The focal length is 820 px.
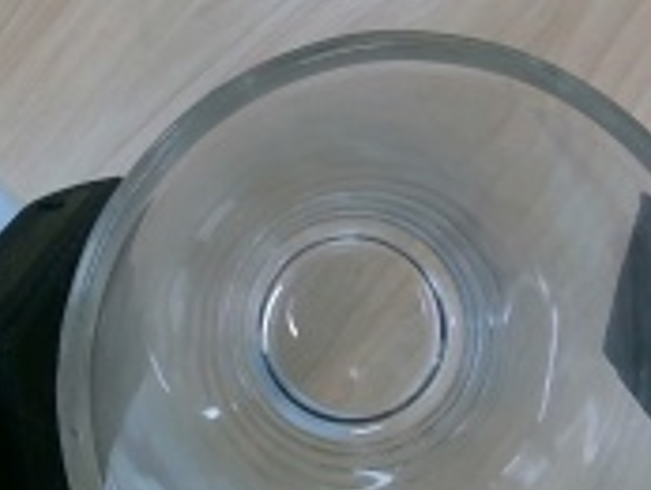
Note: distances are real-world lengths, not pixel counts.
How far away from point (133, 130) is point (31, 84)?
3.8cm

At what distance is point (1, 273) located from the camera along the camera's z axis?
7.9 centimetres

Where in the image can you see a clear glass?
[408,344]

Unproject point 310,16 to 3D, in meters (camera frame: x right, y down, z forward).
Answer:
(-0.005, -0.074, 0.261)

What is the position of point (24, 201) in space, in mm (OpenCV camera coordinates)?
(-96, -14, 258)

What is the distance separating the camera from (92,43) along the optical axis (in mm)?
264

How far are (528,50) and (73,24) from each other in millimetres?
148

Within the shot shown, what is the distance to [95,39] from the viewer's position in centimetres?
26.4

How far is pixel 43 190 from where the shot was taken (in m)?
0.258

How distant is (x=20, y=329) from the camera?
0.238 ft

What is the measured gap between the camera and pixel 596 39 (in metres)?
0.256

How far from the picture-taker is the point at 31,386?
7.5cm

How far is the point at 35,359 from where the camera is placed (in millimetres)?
75
